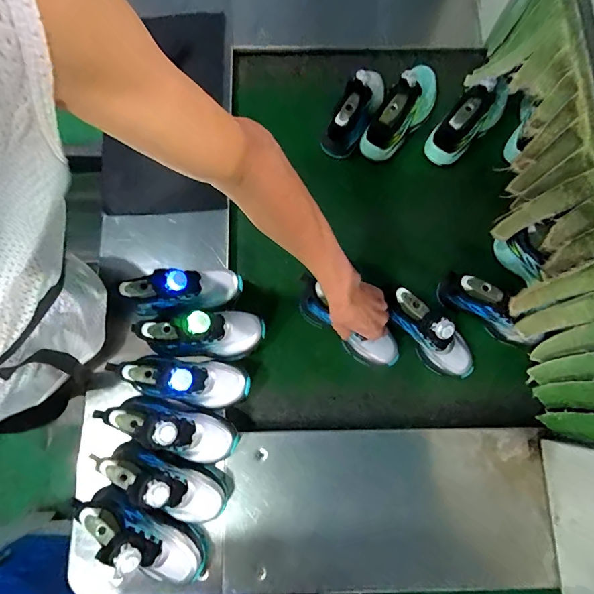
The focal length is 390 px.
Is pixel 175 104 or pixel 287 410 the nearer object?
pixel 175 104

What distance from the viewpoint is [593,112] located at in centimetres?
53.0

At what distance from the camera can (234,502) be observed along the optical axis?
623mm

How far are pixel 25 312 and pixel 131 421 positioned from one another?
0.719ft

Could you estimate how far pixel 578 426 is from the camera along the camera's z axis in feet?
1.898

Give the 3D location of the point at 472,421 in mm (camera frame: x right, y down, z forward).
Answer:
(307, 217, 678)

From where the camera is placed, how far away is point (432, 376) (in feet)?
2.303

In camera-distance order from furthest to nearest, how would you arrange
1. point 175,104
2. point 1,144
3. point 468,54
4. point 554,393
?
point 468,54 > point 554,393 > point 175,104 > point 1,144

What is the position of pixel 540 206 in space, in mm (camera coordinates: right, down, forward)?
(389, -145, 620)

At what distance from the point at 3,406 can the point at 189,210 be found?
41.7cm

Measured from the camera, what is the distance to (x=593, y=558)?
1.840 feet

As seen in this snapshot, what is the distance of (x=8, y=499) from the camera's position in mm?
1290

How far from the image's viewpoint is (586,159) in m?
0.547

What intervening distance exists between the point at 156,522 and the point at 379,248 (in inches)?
24.46

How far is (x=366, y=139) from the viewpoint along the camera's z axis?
2.468 feet

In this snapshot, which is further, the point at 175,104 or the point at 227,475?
the point at 227,475

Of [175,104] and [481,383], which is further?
[481,383]

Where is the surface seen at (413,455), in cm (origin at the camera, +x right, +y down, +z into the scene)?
(19.1, 25.9, 63.6)

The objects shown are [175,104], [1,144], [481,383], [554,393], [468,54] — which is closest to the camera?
[1,144]

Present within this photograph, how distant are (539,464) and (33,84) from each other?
793 mm

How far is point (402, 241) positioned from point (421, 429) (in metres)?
0.359

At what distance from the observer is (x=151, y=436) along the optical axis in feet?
1.791

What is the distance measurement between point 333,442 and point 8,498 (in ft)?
4.189
